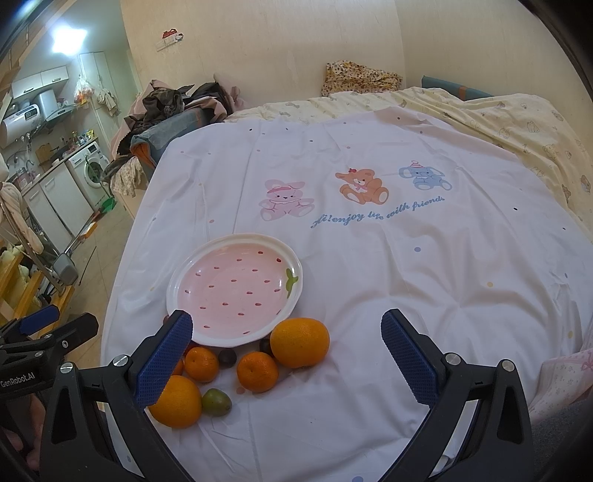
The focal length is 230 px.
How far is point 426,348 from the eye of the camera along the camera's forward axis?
7.0 centimetres

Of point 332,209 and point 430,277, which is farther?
point 332,209

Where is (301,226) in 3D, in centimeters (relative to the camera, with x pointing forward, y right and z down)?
(39.5, 2.5, -3.5)

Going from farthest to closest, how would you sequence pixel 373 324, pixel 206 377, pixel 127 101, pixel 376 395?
1. pixel 127 101
2. pixel 373 324
3. pixel 206 377
4. pixel 376 395

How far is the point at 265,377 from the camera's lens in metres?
0.200

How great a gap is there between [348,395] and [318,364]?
1.94 inches

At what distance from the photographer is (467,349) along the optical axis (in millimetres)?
176

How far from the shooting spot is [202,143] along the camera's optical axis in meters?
0.672

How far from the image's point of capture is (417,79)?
3.823 ft

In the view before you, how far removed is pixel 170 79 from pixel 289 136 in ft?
4.357

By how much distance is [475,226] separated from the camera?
0.960 feet

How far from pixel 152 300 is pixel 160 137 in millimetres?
492

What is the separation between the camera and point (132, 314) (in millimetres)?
283

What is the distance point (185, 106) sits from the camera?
2.731ft

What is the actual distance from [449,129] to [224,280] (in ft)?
2.738

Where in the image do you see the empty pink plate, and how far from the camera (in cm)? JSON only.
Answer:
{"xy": [237, 286], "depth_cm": 33.1}

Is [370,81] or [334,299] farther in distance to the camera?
[370,81]

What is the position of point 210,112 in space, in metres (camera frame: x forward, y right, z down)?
(0.896, -0.362, -0.634)
